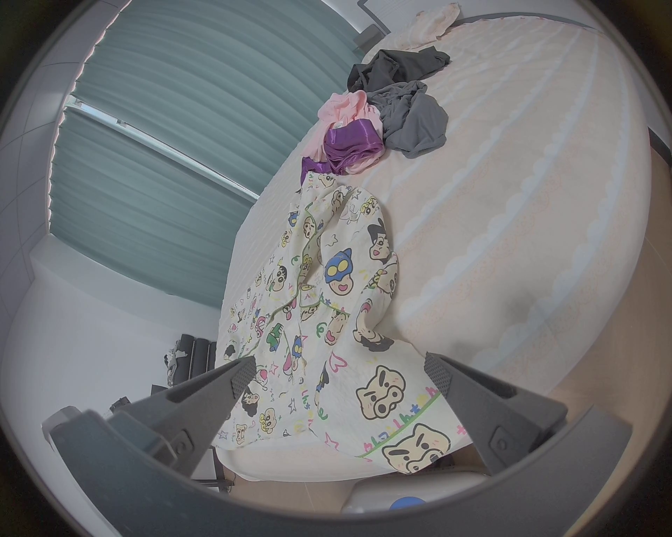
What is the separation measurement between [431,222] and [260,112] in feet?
5.414

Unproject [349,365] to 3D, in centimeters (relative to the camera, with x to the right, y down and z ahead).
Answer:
(1.3, 9.2, 16.1)

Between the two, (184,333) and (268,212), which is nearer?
(268,212)

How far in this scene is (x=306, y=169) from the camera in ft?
1.692

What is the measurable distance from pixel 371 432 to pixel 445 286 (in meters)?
0.146

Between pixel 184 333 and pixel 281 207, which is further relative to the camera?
pixel 184 333

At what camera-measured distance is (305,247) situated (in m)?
0.320

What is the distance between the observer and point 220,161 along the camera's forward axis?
1.213m

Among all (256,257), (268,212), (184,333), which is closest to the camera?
(256,257)

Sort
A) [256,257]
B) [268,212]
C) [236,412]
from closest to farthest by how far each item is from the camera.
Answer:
[236,412] → [256,257] → [268,212]

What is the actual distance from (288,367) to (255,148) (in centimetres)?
163.8

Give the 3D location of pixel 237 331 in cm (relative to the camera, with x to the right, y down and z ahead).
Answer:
(-29.5, 18.9, 48.7)

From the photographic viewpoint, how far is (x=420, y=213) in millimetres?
197

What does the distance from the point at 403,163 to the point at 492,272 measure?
211 mm

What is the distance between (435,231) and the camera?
0.174 meters

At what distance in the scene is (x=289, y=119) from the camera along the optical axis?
3.939 ft

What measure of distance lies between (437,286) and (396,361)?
0.077m

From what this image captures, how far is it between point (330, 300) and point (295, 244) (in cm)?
15.4

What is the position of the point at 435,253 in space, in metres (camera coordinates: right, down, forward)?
(0.099, -0.015, 0.167)

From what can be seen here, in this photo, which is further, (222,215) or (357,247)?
(222,215)

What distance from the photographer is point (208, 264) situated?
1824 millimetres

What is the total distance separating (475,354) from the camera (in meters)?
0.110

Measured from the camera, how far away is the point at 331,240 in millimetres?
283
